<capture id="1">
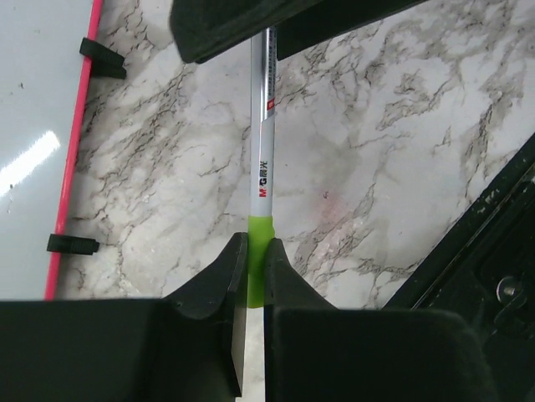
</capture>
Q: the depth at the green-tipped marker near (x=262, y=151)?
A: 0.136m
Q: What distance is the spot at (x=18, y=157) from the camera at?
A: 0.230m
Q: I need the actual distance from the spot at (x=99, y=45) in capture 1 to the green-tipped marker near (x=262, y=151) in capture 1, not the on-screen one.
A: 0.203m
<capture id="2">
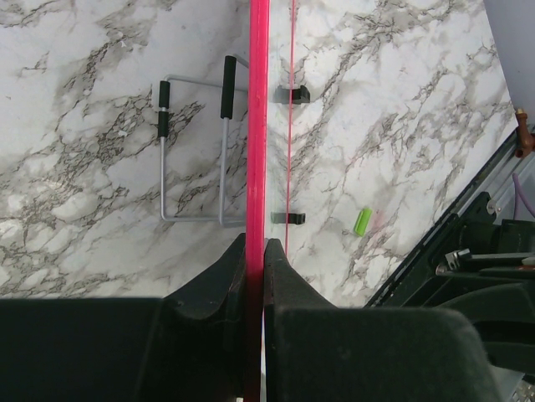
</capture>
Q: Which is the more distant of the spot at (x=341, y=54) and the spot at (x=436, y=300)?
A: the spot at (x=341, y=54)
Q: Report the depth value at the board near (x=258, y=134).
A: 0.103m
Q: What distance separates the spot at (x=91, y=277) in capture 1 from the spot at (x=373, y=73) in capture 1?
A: 0.312m
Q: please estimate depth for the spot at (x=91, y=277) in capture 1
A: 0.270m
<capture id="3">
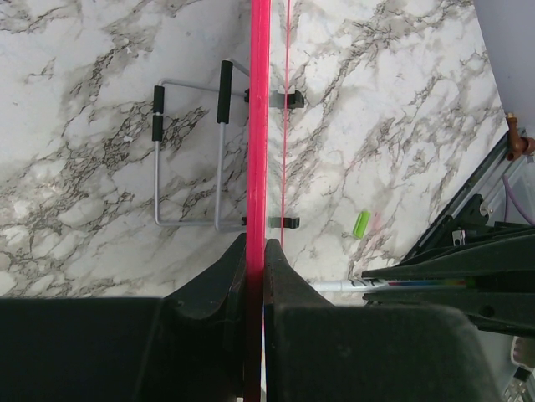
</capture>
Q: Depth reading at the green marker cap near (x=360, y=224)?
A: 0.499m
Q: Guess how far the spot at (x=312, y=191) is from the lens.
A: 0.451m
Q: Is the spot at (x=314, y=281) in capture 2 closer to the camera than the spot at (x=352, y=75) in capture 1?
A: no
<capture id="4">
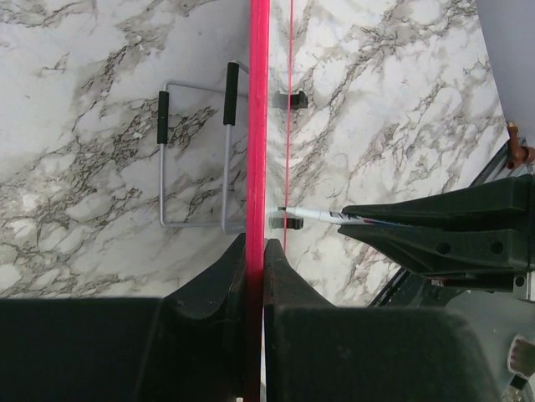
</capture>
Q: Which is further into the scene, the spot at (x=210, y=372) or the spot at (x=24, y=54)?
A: the spot at (x=24, y=54)
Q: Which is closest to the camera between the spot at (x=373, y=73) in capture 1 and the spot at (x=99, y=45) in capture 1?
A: the spot at (x=99, y=45) in capture 1
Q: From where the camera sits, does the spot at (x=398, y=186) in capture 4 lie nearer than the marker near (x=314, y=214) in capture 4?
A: no
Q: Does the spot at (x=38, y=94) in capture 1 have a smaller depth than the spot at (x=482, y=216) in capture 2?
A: yes
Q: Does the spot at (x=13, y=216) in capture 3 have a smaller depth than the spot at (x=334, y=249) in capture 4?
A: yes
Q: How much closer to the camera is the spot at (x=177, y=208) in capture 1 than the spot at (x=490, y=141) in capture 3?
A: 0.383m
